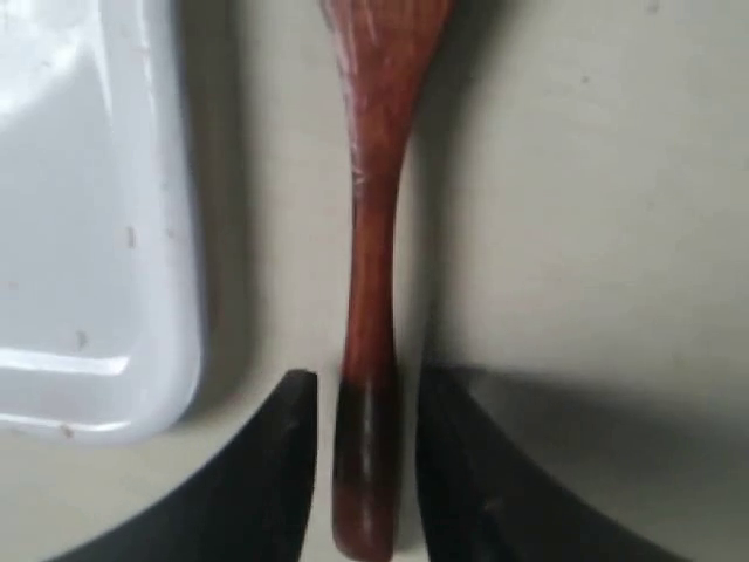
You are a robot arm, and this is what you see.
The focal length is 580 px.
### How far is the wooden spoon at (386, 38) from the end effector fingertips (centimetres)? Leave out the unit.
7.2

